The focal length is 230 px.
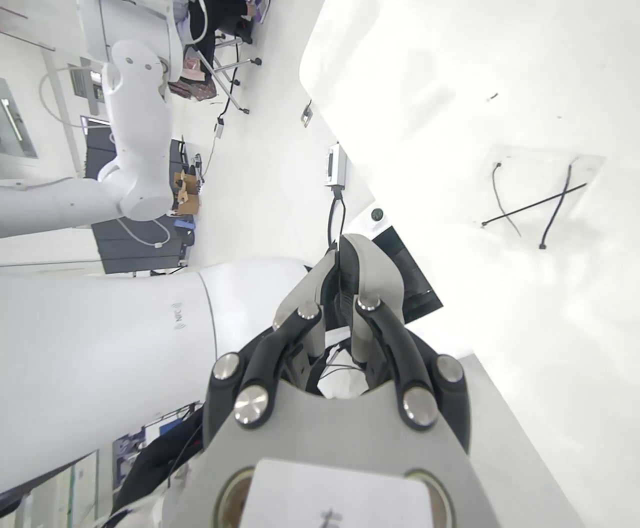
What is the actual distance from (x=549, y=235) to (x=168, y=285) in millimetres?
505

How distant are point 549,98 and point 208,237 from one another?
448.6cm

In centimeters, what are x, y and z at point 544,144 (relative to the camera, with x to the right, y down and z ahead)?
(22.6, -11.3, 24.6)

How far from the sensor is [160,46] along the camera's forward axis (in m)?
0.310

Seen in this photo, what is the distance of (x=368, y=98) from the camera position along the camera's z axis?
1.376 ft

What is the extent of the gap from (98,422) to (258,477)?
358 millimetres

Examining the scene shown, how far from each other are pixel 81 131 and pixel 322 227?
172.94 inches

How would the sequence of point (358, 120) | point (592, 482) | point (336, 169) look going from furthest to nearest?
point (336, 169), point (358, 120), point (592, 482)

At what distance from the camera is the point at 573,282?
0.763 feet

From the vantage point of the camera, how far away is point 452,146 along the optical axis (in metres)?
0.316

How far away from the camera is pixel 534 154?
0.252 meters

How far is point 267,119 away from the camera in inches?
87.06

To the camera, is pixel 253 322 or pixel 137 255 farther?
pixel 137 255

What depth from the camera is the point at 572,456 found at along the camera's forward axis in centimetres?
23.5

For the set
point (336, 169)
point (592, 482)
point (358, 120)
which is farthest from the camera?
point (336, 169)

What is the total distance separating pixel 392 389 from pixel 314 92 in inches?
24.62

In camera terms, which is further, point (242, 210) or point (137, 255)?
point (137, 255)

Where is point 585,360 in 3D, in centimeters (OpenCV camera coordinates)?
(25.2, 11.6, 22.8)

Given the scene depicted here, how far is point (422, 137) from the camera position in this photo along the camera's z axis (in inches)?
13.68

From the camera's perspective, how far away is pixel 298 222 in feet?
6.054

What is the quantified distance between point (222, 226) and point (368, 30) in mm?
3467

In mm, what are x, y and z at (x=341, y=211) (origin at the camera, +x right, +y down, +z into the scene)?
(13, -229, 1457)
